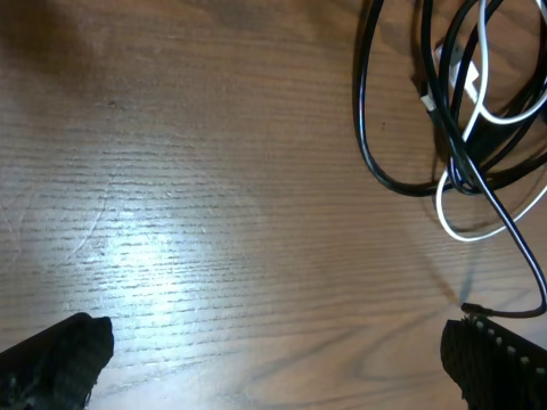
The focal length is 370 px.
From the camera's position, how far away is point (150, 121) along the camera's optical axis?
0.15m

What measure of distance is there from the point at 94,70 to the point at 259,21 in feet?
0.22

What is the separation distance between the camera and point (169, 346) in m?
0.20

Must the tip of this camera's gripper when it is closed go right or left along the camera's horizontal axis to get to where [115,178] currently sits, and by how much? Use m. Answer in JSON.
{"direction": "left", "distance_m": 0.067}

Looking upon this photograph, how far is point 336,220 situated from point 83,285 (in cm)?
13.4

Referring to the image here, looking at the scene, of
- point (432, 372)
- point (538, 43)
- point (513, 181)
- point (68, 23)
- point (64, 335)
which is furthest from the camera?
point (432, 372)

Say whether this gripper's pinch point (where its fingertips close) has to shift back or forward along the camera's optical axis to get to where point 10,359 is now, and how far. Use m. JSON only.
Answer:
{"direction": "back", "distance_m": 0.026}

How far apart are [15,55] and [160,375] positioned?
0.565 feet

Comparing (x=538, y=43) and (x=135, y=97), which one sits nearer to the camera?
(x=135, y=97)

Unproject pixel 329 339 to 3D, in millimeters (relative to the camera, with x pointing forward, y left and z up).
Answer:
(255, -39, -94)

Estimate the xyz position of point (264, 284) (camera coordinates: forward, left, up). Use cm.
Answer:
(21.2, 0.5, -4.5)

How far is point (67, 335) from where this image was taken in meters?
0.09

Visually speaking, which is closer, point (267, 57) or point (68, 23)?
point (68, 23)

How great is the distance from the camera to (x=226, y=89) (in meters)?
0.16

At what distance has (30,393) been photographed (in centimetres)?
7.3

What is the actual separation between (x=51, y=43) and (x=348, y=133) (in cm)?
13.3

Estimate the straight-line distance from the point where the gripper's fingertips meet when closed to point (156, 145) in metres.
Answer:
0.10

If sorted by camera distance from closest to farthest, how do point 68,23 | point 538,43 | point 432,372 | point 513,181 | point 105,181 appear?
point 68,23 < point 105,181 < point 538,43 < point 513,181 < point 432,372

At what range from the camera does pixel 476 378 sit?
0.09 m

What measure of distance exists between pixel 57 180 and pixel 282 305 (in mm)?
138

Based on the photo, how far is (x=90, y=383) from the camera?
0.317 feet

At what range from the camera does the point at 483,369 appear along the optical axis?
0.08m

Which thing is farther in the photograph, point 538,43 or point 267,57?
point 538,43

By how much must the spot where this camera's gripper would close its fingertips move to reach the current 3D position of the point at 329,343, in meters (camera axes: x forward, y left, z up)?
(0.162, -0.039, -0.063)

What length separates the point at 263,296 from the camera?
216mm

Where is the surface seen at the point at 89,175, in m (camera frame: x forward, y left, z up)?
(0.153, 0.076, 0.012)

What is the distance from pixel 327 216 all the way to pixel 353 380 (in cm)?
15.7
